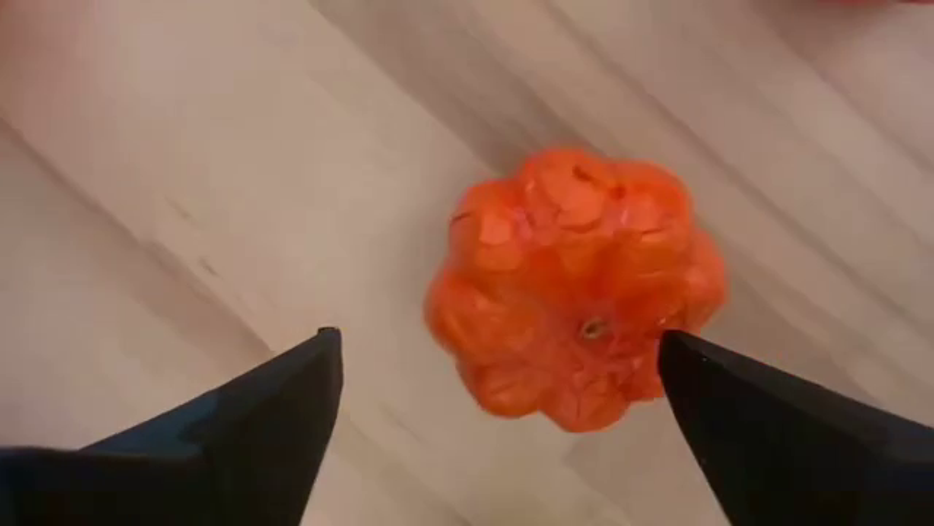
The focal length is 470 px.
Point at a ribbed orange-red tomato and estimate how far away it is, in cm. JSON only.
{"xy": [577, 309], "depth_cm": 11.3}
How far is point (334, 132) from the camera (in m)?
0.167
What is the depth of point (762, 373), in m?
0.080
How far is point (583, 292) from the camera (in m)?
0.111
